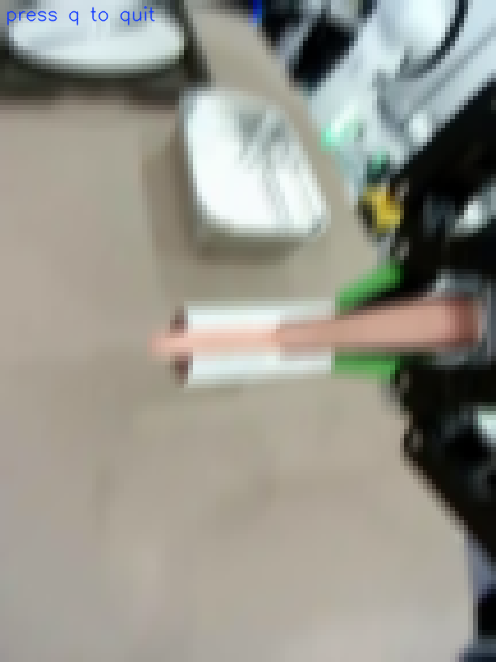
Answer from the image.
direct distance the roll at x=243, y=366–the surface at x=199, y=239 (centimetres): 17.3
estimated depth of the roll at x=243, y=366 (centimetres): 19.5
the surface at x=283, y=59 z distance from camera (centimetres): 167.2
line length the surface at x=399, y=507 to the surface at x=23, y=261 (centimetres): 41.0
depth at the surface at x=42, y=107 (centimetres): 31.6
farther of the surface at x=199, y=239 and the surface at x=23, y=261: surface at x=199, y=239
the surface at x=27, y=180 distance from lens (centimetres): 28.2
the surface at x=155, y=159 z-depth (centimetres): 35.5
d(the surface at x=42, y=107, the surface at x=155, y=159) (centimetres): 15.4
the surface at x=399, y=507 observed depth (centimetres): 32.8
